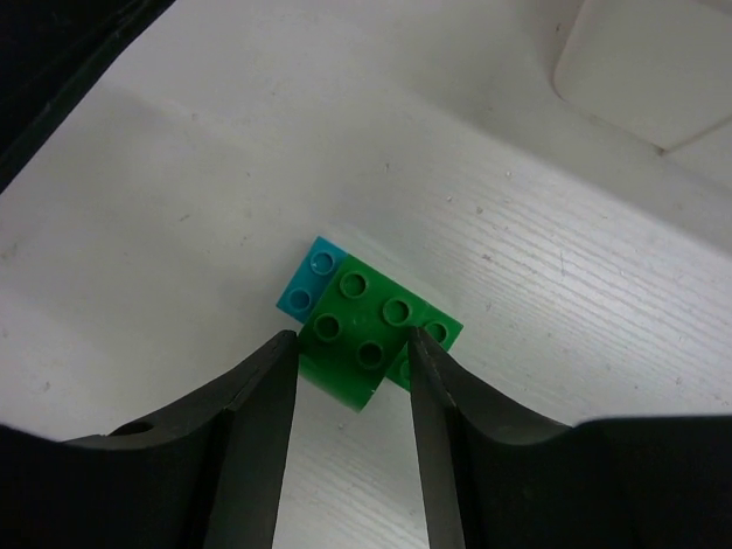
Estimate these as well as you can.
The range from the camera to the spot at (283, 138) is 0.20 m.
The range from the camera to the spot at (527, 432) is 0.07 m.
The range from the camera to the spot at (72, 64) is 0.08 m.
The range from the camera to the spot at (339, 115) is 0.20 m.
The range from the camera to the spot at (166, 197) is 0.21 m.
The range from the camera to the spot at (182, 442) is 0.06 m.
